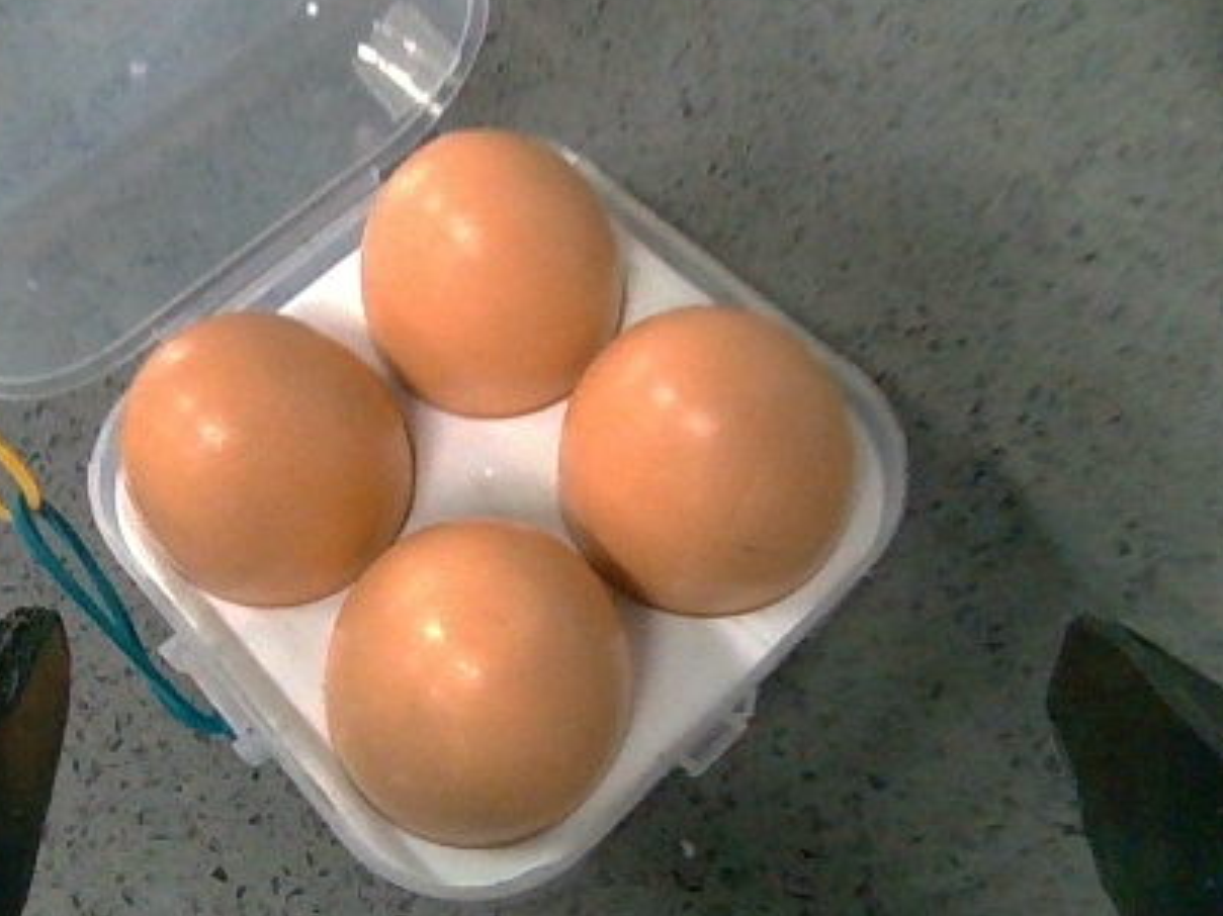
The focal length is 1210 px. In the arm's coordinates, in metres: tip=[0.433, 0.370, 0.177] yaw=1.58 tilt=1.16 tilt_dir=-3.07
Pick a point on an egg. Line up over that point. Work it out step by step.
Egg: at (477, 665)
Spot straight below the gripper: (570, 867)
Gap right in the picture ≈ -0.009 m
Gap up in the picture ≈ 0.017 m
Picture right, in the arm's axes = (cos(yaw), sin(yaw)) = (cos(1.58), sin(1.58)) = (-0.009, 1.000)
Picture up, in the arm's axes = (-sin(yaw), cos(yaw)) = (-1.000, -0.009)
Move = gap right * picture right + gap up * picture up = -0.009 * (-0.009, 1.000) + 0.017 * (-1.000, -0.009) = (-0.017, -0.009) m
Goal = tip + move = (0.433, 0.370) + (-0.017, -0.009) = (0.416, 0.361) m
Distance to move = sqrt((-0.017)^2 + (-0.009)^2) = 0.019 m
Lined up to begin with (within 0.02 m)? 0.019 < 0.02, so yes
